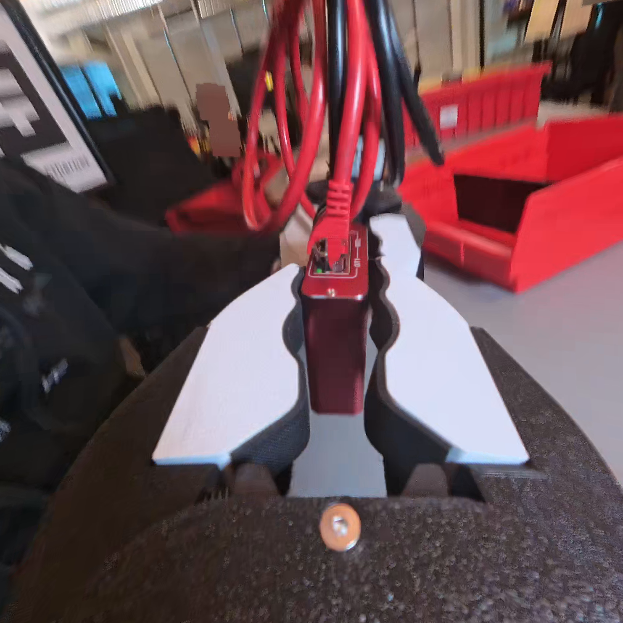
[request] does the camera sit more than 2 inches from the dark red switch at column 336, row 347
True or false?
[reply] True
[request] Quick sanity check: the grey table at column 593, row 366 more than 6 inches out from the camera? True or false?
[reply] True
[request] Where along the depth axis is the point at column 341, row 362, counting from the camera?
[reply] 5.1 inches
